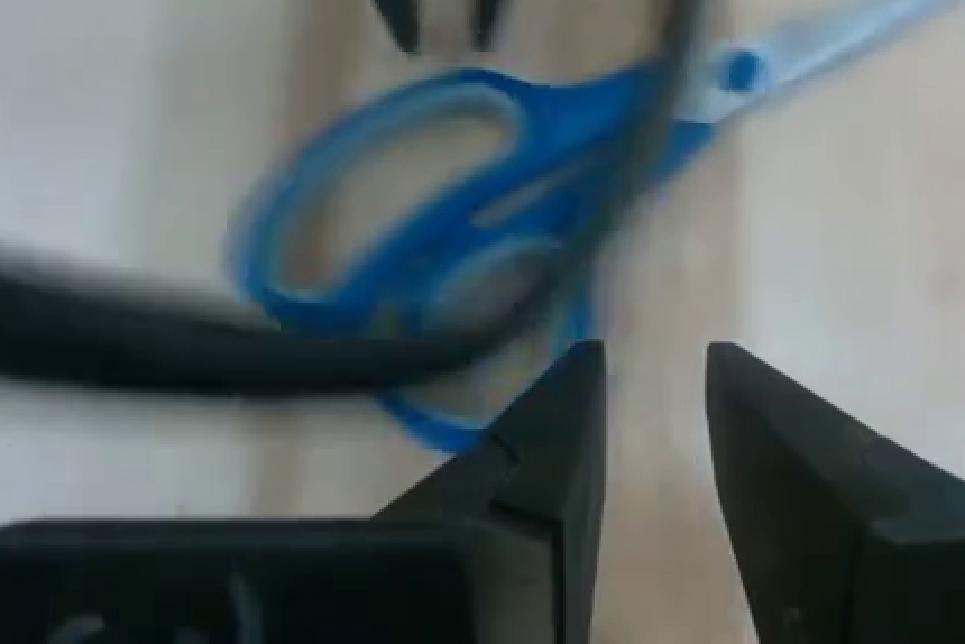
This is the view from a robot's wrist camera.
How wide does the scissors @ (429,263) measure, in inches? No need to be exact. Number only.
2
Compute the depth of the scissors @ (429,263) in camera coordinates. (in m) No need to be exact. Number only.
0.15
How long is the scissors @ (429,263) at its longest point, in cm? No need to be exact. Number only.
10
